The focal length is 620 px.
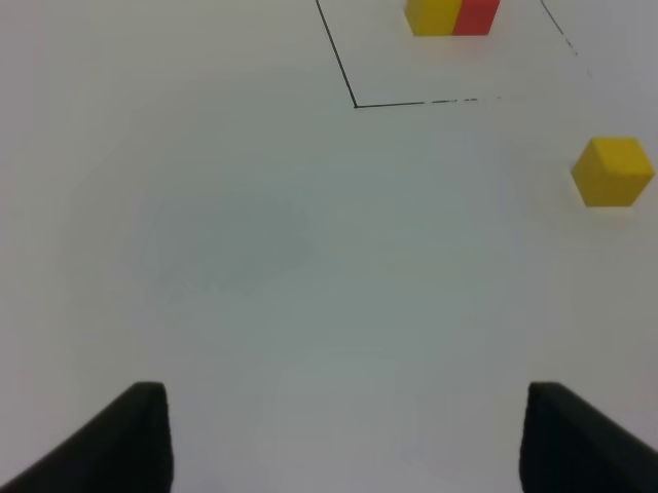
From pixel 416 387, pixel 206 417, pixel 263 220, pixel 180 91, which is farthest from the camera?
pixel 180 91

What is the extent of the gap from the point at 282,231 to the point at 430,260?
10.2cm

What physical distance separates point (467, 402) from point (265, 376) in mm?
256

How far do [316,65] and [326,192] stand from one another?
0.485 feet

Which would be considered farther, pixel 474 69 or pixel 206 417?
pixel 474 69

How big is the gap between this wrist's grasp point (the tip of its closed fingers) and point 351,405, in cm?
23.3

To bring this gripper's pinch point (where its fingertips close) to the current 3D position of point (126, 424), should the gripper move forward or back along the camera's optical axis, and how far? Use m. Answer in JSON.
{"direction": "back", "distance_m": 0.021}

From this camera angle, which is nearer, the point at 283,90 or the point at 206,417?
the point at 206,417

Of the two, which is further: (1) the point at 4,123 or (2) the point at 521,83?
(2) the point at 521,83

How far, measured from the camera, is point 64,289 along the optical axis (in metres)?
0.374

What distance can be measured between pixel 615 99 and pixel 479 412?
0.528m

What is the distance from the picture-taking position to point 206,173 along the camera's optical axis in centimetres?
44.6

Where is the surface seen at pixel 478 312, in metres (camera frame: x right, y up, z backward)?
(0.092, -0.040, -0.401)

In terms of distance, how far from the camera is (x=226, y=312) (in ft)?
1.236

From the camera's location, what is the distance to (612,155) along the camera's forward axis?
1.497 feet

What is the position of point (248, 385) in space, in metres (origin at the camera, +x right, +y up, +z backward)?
(-0.048, -0.076, -0.349)

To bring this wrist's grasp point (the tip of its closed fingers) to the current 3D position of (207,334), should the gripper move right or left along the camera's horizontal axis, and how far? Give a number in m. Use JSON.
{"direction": "left", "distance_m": 0.078}

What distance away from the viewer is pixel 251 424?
1.101 feet

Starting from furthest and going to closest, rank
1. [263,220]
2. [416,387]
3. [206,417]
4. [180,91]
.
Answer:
[180,91]
[263,220]
[416,387]
[206,417]

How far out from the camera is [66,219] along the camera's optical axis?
40.6 centimetres

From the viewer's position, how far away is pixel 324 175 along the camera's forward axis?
459 mm

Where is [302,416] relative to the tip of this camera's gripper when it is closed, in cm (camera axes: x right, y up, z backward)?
(-2.1, -6.1, -21.9)

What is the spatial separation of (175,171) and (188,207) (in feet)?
0.122

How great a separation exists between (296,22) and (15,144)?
26.6cm

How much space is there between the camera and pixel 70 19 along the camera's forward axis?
0.538 meters

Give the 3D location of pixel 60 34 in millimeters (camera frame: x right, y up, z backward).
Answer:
(-228, 180, -523)

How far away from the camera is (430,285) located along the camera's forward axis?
40.9 centimetres
